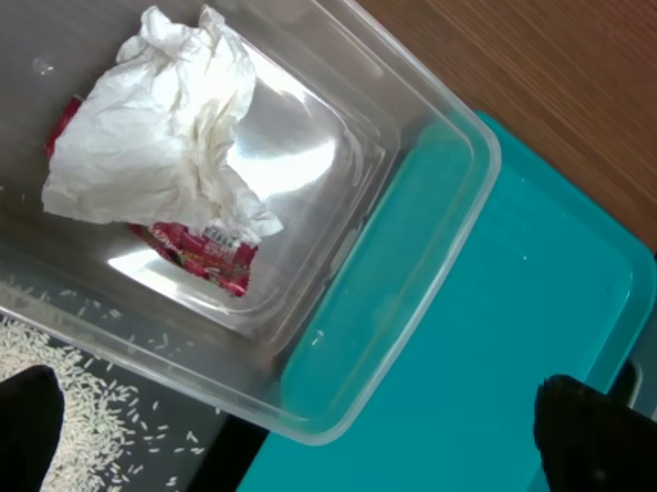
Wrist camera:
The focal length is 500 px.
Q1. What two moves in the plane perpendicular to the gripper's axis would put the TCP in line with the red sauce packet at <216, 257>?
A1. You'd move 4.8 centimetres left and 6.9 centimetres down.

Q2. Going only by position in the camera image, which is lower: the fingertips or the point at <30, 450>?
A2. In the camera image, the point at <30, 450> appears lower than the fingertips.

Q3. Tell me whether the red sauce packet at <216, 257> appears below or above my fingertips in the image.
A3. In the image, the red sauce packet at <216, 257> is above the fingertips.

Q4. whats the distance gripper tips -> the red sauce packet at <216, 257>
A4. The gap is 18.8 centimetres.

